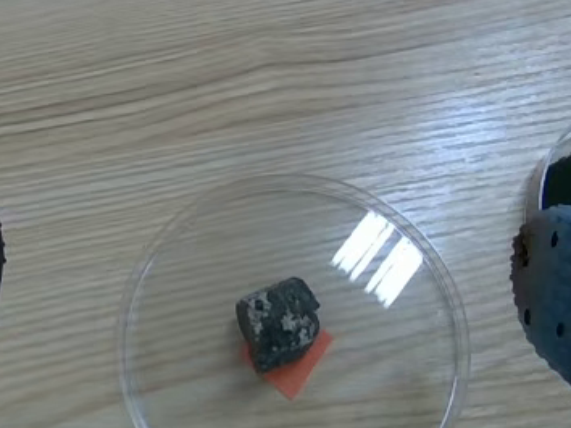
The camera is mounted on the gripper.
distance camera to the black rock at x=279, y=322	16cm
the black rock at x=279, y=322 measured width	2cm
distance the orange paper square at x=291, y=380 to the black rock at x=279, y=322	2cm
